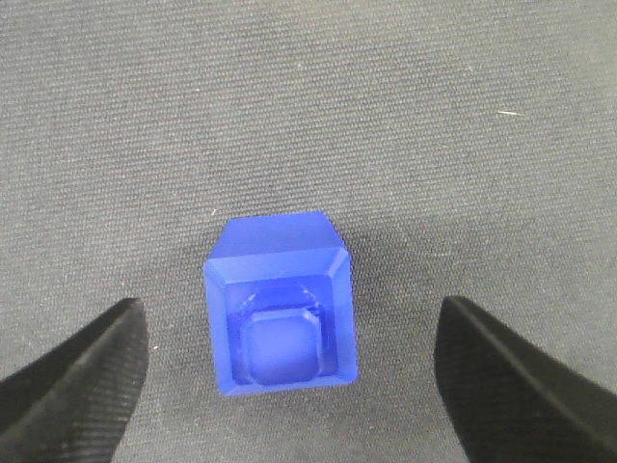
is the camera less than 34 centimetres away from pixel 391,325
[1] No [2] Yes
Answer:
2
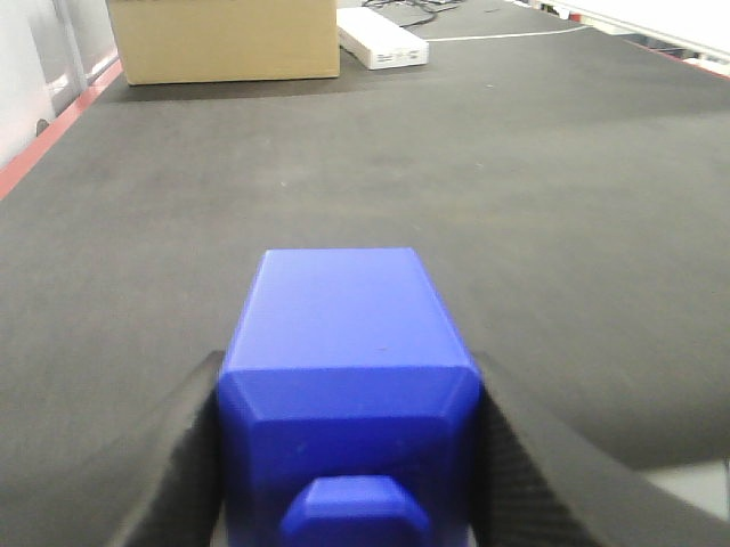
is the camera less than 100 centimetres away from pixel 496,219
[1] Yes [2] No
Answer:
1
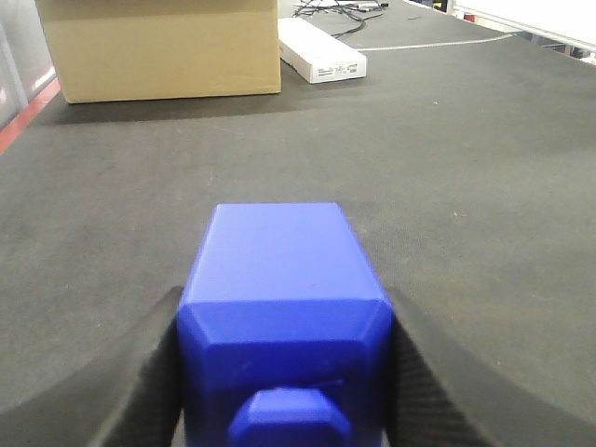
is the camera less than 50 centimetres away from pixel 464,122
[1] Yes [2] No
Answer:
2
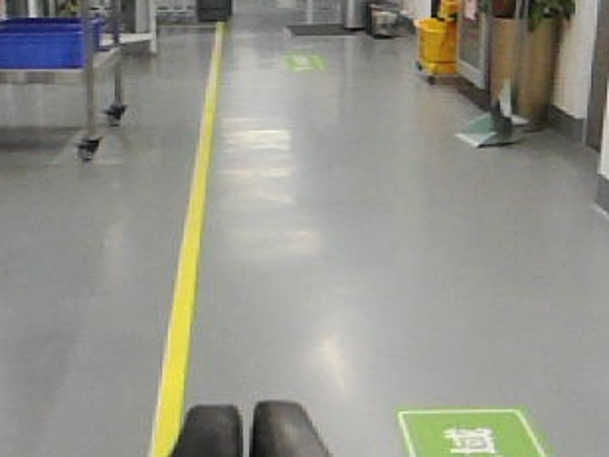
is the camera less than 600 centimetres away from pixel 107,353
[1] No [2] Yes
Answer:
2
